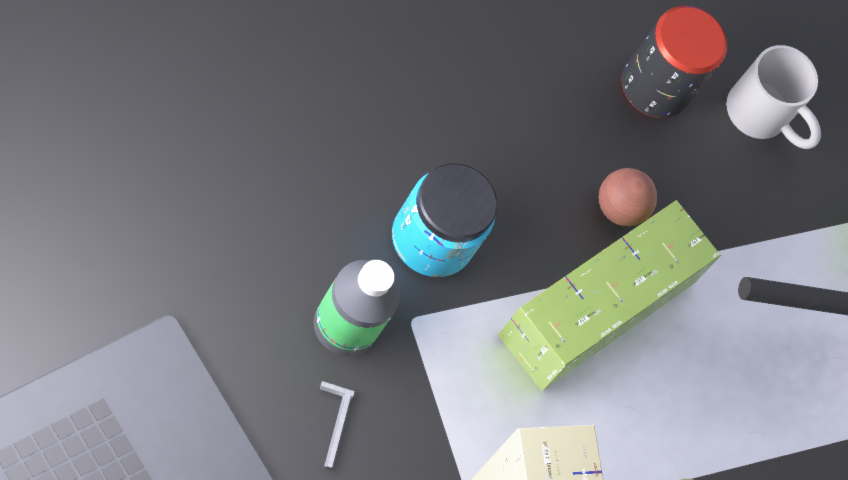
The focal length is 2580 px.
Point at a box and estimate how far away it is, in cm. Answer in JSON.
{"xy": [608, 295], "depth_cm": 241.7}
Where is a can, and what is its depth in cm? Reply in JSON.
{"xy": [674, 61], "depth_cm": 249.4}
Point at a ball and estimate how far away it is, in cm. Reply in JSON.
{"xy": [627, 197], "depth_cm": 248.7}
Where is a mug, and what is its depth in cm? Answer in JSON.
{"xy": [775, 96], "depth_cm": 263.4}
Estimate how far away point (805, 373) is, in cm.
252.3
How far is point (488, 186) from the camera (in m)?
2.40
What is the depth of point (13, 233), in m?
2.37
